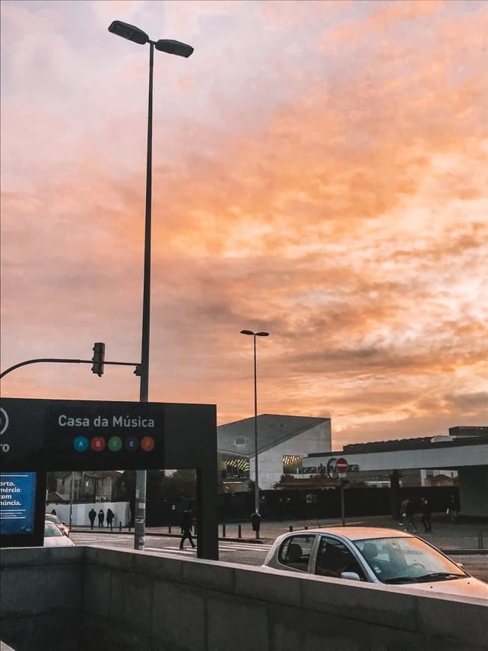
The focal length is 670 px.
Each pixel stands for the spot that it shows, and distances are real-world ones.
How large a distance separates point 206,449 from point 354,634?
503cm

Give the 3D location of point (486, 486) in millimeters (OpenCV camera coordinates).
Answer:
(16525, 11008, 45625)

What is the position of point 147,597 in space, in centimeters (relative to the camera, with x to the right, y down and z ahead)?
(-119, 336, 827)

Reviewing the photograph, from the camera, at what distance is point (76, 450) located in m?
9.44

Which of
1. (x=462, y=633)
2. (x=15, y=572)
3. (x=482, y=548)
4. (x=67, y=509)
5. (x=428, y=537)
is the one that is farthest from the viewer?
(x=67, y=509)

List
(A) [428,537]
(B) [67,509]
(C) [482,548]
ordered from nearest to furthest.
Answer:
(C) [482,548] → (A) [428,537] → (B) [67,509]

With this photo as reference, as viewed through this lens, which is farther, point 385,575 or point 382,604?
point 385,575

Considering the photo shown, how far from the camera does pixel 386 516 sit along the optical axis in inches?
2200

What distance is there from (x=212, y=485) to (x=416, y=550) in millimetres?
3329

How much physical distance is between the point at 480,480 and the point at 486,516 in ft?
7.99

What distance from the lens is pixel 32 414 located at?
30.3 ft

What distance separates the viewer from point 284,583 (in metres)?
6.11

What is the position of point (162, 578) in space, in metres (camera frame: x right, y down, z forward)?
(-0.98, 3.04, 8.02)

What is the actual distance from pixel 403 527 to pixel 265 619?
3586 cm

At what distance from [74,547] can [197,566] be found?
12.0 feet

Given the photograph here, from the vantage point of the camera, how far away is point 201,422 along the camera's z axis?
10141 millimetres

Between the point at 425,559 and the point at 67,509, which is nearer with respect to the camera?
the point at 425,559

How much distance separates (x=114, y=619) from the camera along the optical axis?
8992 millimetres

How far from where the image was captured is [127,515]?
60.4 m

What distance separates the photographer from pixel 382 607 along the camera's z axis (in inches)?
202

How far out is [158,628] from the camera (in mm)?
7988

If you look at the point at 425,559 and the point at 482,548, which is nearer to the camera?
the point at 425,559

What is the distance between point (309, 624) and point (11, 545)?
17.2ft
